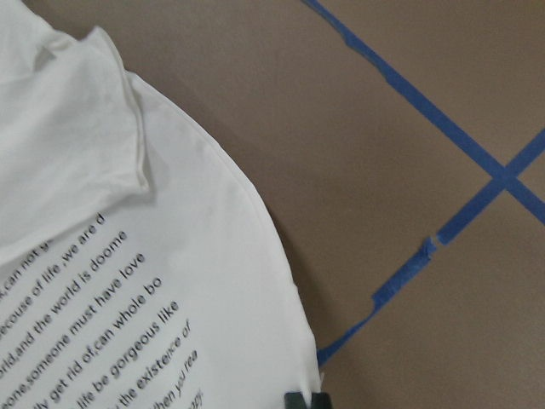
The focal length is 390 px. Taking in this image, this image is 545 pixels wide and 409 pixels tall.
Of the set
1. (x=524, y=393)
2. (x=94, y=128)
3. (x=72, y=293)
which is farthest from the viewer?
(x=94, y=128)

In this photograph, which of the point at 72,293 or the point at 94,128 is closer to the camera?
the point at 72,293

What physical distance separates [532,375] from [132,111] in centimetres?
33.3

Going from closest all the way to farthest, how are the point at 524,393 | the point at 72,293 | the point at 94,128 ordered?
the point at 524,393
the point at 72,293
the point at 94,128

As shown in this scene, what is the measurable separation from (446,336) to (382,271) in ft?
0.191

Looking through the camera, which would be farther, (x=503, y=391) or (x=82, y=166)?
(x=82, y=166)

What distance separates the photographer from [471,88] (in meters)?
0.270

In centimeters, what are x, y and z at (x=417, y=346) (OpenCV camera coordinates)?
(9.6, 9.6, 26.3)

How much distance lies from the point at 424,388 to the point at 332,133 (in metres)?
0.185

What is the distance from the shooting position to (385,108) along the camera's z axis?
281 millimetres

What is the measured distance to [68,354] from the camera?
0.903 feet

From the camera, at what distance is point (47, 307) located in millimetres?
286

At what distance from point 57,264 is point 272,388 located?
18.7cm

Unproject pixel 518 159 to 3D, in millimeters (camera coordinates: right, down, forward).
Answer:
(162, -29, 261)

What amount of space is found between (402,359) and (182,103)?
0.246 meters

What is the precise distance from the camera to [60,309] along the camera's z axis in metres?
0.283

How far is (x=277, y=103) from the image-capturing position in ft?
0.974

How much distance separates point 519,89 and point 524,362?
0.179 m

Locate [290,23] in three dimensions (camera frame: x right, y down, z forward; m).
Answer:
(0.013, -0.137, 0.301)

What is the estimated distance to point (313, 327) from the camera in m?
0.276

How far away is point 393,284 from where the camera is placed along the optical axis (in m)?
0.269

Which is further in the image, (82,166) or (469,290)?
(82,166)

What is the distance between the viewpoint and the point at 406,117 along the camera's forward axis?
0.911ft
